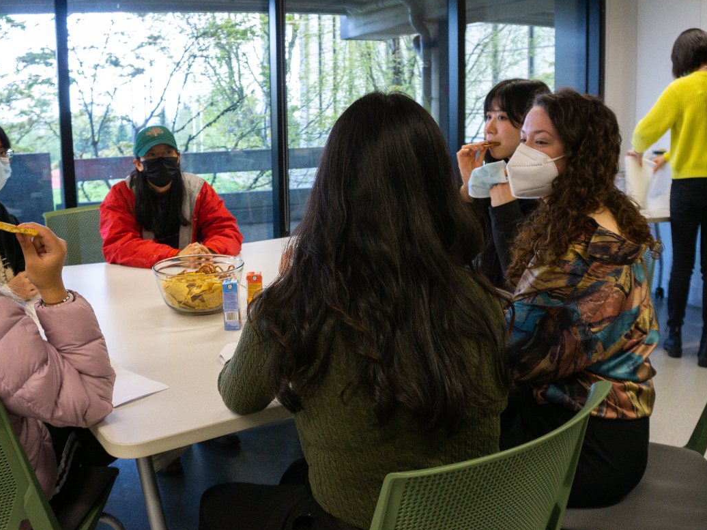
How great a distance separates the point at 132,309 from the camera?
2.10m

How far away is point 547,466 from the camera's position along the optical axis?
41.6 inches

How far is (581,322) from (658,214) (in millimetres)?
2813

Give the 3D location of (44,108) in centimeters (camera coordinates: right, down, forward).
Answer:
(-169, -86, 392)

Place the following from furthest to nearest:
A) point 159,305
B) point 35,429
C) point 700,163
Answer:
point 700,163
point 159,305
point 35,429

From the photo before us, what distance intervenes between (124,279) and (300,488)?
1.32 meters

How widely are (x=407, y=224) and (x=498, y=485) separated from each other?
1.32 ft

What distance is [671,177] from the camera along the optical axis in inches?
168

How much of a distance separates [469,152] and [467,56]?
114 inches

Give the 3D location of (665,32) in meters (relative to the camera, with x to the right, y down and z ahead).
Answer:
(2.03, -1.52, 4.94)

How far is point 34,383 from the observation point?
47.6 inches

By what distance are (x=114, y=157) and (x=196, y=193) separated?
1515 mm

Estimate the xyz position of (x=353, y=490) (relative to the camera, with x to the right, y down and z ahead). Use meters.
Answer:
(0.00, 0.36, 1.20)

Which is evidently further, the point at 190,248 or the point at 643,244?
the point at 190,248

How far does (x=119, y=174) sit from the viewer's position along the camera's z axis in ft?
13.8

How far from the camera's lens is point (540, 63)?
17.8 feet

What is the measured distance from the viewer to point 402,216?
1.15 meters

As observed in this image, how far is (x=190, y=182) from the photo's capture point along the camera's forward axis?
9.42ft

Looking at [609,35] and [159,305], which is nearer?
[159,305]

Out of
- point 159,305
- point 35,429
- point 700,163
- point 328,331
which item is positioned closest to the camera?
point 328,331

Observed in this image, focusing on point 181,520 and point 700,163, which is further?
point 700,163

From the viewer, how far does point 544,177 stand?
1883 millimetres

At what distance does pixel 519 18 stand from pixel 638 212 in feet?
13.1
